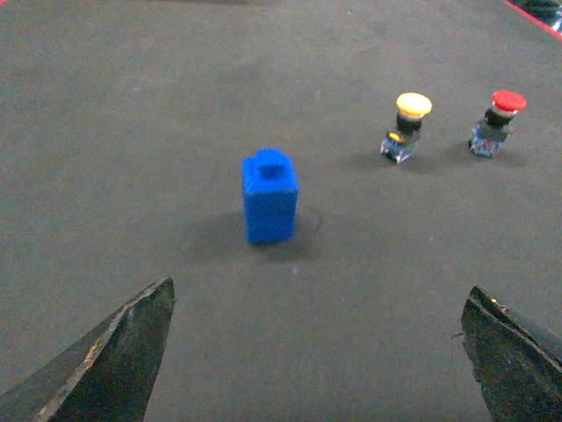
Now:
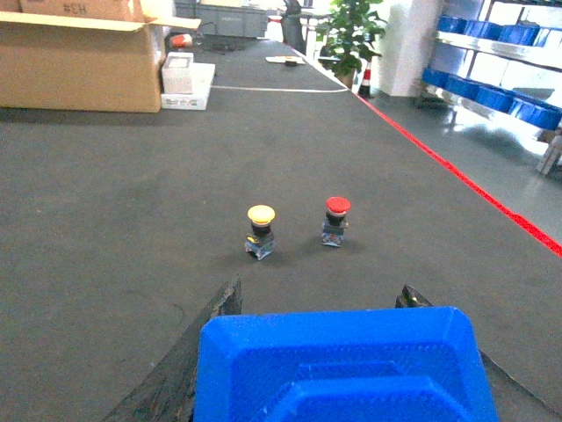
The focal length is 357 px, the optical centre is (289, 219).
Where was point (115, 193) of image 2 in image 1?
[214, 76]
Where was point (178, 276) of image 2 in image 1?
[305, 174]
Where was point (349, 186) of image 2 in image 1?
[488, 87]
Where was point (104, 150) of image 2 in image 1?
[192, 29]
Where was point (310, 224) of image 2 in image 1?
[449, 127]
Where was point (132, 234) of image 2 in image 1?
[242, 122]
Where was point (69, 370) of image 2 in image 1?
[203, 267]
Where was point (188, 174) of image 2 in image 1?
[292, 60]
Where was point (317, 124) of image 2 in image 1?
[432, 12]
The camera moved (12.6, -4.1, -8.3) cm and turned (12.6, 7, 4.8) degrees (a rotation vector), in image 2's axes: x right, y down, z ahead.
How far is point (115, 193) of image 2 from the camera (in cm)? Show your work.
Match in image 1: (214, 76)
Lens distortion: small
Corrected for the turn = (214, 76) rotated by (-12.6, -7, -4.8) degrees = (165, 166)
Parallax in x = 165 - 115 = 50 px
Pixels from centre = 165 - 289 = -124 px
Depth = (focal length * move right - pixels from centre * move ahead) / parallax = (357 * 12.6 - (-124) * (-8.3)) / 50 = (4498.2 - 1029.2) / 50 = 3469 / 50 = 69.4 cm
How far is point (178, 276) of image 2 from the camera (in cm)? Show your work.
Match in image 1: (305, 174)
Lens distortion: small
Corrected for the turn = (305, 174) rotated by (-12.6, -7, -4.8) degrees = (261, 253)
Parallax in x = 261 - 178 = 83 px
Pixels from centre = 261 - 289 = -28 px
Depth = (focal length * move right - pixels from centre * move ahead) / parallax = (357 * 12.6 - (-28) * (-8.3)) / 83 = (4498.2 - 232.4) / 83 = 4265.8 / 83 = 51.4 cm
